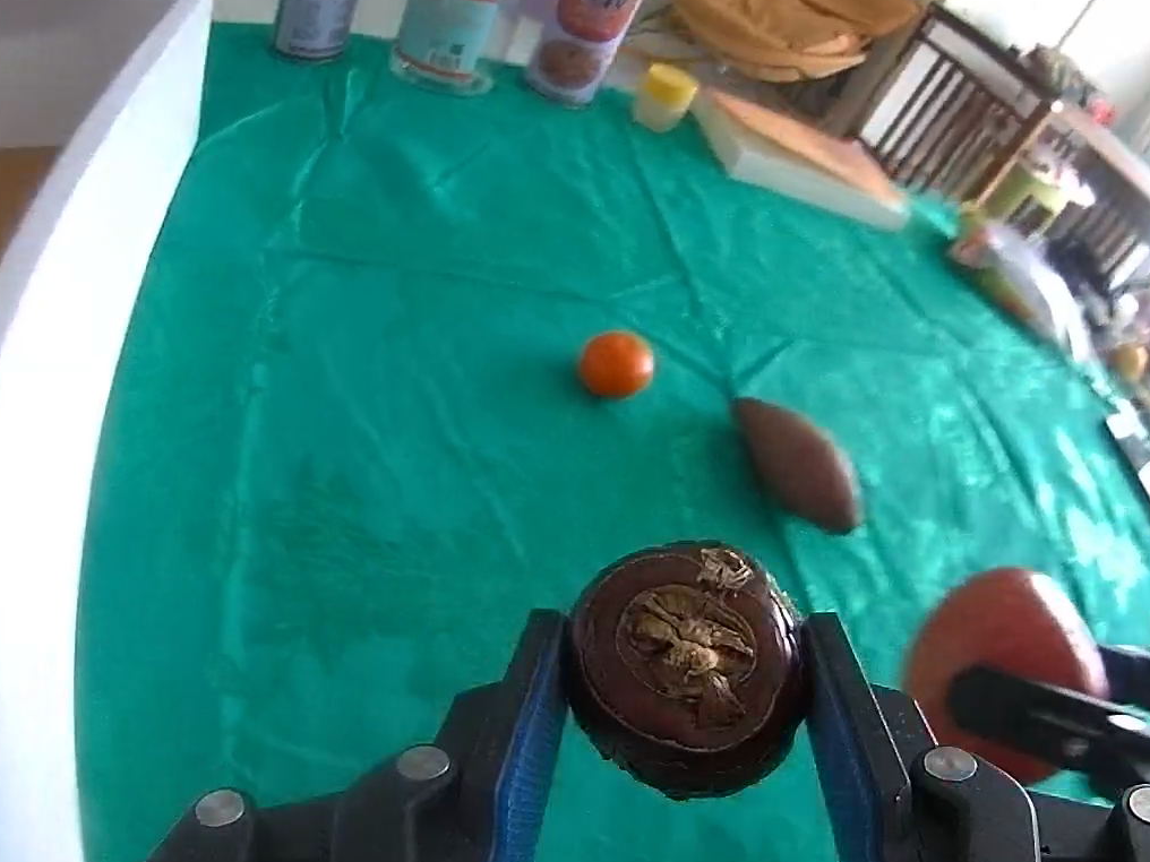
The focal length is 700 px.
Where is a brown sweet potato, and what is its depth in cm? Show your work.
Position in the image: (798, 464)
Endpoints: (738, 399), (858, 528)
Apparent size = √((858 - 738)² + (528 - 399)²) = 176 px
Physical size ≈ 8.7 cm
Distance = focal length · physical size / apparent size = 700 · 8.7 / 176 = 34.6 cm
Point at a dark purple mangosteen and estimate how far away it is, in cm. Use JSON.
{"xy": [685, 677], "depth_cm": 10.2}
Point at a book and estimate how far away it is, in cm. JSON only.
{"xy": [804, 156], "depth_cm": 60.5}
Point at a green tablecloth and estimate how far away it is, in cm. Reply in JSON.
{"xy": [419, 405], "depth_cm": 28.3}
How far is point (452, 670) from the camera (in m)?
0.222
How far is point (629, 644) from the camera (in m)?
0.106
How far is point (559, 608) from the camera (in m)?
0.257
